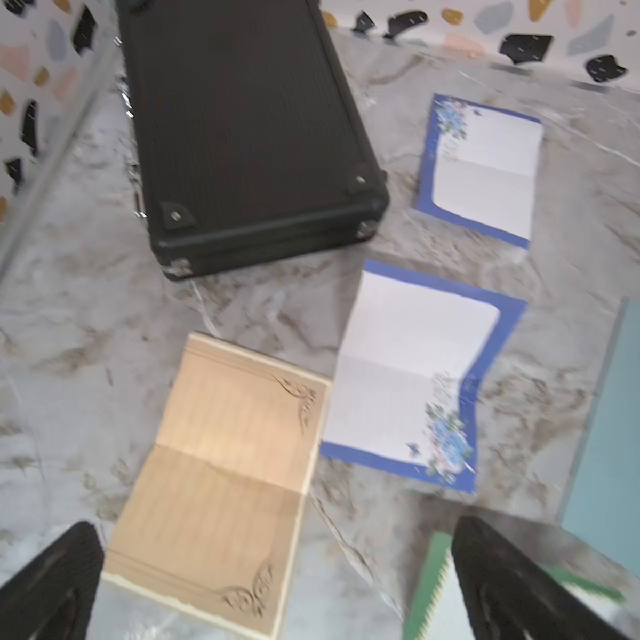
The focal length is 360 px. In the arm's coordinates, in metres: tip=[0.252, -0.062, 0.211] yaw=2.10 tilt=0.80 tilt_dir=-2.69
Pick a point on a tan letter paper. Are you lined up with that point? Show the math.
Tan letter paper: at (232, 483)
Where the gripper would land if lowered straight down: (258, 489)
Error right in the image ≈ -0.021 m
Error up in the image ≈ 0.004 m
Image right, in the arm's axes = (cos(yaw), sin(yaw)) = (cos(2.10), sin(2.10)) = (-0.505, 0.863)
Image up, in the arm's axes = (-sin(yaw), cos(yaw)) = (-0.863, -0.505)
Move = error right · image right + error up · image up = -0.021 · (-0.505, 0.863) + 0.004 · (-0.863, -0.505) = (0.007, -0.020) m
Goal = tip + move = (0.252, -0.062) + (0.007, -0.020) = (0.259, -0.082) m
Distance to move = √(0.007² + (-0.020)²) = 0.021 m
Lined up (within 0.02 m)? 0.021 ≥ 0.02, so no
